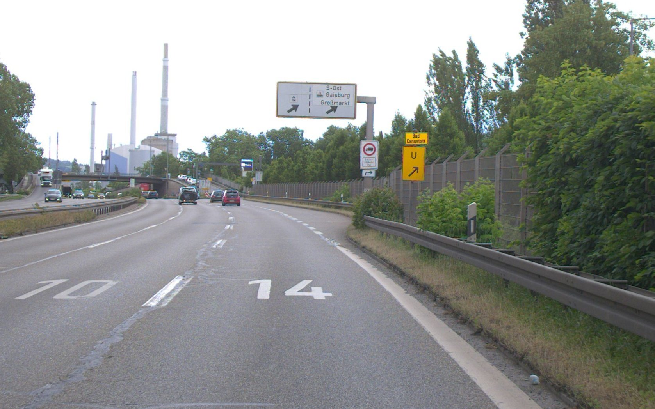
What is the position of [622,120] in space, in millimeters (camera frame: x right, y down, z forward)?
(2953, -837, 13422)

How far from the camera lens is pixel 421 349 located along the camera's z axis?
500 inches

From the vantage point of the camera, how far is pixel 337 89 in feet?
246

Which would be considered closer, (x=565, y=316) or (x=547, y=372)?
(x=547, y=372)

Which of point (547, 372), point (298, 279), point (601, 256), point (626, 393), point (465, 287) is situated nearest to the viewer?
point (626, 393)

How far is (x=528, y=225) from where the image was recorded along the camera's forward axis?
21.3 meters

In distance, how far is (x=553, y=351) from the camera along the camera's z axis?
1121 centimetres

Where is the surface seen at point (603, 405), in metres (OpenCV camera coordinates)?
(1.77, 1.28, 8.59)

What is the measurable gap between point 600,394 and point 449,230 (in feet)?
48.8

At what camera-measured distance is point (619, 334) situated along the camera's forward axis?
1116 cm

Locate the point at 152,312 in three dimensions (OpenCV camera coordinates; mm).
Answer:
(-2149, 1319, 16418)

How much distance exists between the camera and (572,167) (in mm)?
16250

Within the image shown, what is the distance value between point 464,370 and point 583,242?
15.9 ft

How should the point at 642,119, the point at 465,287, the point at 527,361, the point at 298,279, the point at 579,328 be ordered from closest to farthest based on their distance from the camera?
1. the point at 527,361
2. the point at 579,328
3. the point at 642,119
4. the point at 465,287
5. the point at 298,279

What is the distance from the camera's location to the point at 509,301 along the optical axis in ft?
49.7

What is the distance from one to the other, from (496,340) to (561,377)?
132 inches

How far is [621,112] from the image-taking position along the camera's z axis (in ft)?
47.9

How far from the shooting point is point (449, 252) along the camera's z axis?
925 inches

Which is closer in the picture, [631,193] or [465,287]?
[631,193]

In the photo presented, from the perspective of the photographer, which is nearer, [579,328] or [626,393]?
[626,393]

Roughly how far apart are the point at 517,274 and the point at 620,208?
80.8 inches

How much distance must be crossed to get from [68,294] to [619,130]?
846 cm

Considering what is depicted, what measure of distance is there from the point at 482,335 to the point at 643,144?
256 cm
